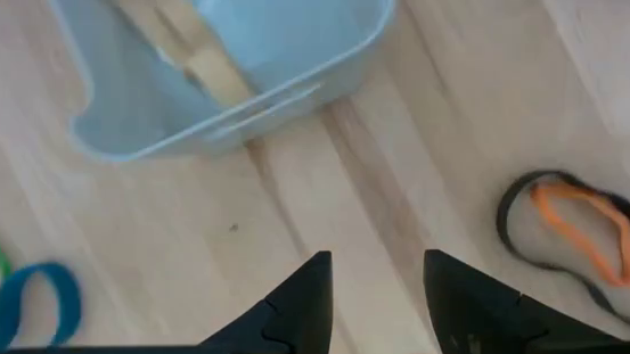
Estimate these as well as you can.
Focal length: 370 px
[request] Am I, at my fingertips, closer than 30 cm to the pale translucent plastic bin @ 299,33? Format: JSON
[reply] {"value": true}
